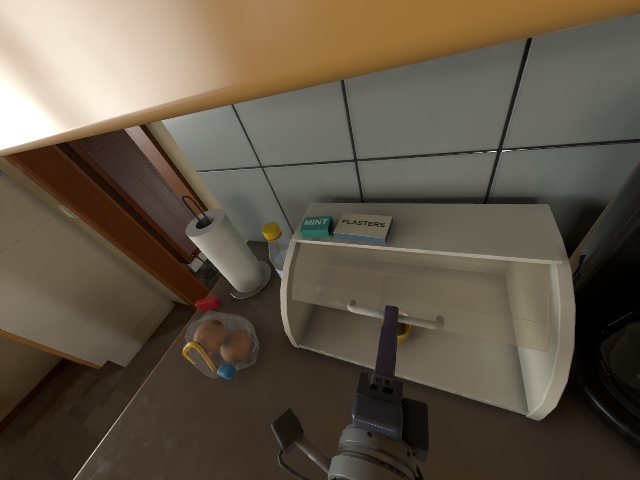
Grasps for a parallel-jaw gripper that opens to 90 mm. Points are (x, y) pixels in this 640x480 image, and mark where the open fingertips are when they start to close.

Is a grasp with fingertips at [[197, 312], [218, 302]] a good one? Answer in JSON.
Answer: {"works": false, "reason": "finger_hits_object"}

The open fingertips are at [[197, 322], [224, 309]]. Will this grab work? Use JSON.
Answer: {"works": false, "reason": "misses"}

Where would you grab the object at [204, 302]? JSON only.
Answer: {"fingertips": [[198, 312], [224, 299]]}

